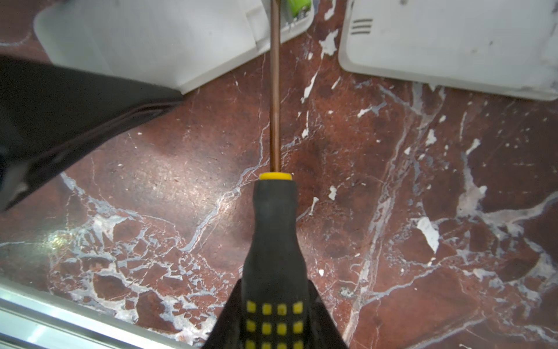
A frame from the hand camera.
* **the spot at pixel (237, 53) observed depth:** 10 centimeters
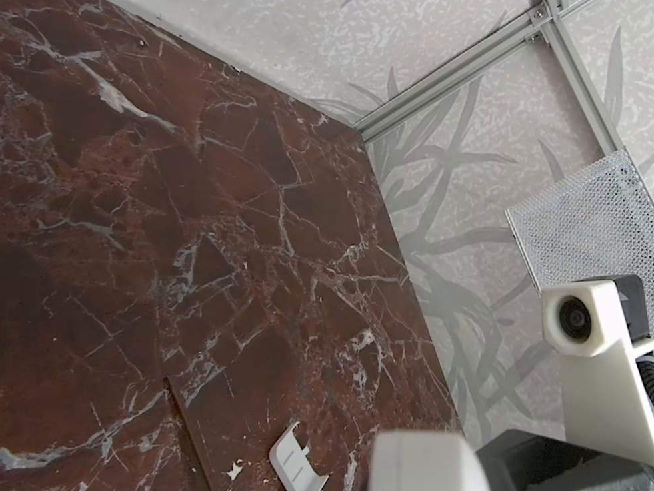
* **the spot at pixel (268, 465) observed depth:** 39 centimeters
